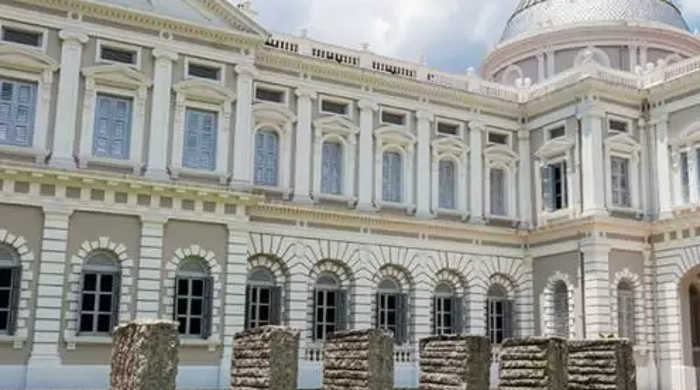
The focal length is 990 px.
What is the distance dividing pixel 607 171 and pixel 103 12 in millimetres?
17495

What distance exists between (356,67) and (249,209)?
6.79 metres

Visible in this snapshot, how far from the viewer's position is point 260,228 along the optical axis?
31681 mm

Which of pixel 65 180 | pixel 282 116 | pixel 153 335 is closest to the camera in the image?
pixel 153 335

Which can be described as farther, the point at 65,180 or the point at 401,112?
the point at 401,112

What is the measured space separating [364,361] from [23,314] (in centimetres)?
1445

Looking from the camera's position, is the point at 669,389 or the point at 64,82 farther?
the point at 669,389

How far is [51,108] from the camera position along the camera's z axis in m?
28.3

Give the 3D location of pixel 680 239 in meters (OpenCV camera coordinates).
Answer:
(11.46, 1.56, 33.32)

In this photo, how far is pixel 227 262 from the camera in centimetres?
3006

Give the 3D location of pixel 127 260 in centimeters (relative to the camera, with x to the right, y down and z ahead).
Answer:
(-616, 181, 2861)

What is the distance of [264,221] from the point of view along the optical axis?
3186 cm

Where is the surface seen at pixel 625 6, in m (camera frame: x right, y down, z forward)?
(11.89, -8.12, 41.23)

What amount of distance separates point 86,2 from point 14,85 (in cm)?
309

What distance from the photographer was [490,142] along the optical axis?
122 ft

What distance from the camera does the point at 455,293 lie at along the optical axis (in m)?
35.5

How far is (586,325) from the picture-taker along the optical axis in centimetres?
3322

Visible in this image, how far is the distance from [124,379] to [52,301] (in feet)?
45.6

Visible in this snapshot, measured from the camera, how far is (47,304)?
2742cm

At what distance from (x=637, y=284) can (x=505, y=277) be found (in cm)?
490

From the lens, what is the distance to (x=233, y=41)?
31.2 m

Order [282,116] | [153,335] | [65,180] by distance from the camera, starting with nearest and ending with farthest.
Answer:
[153,335], [65,180], [282,116]
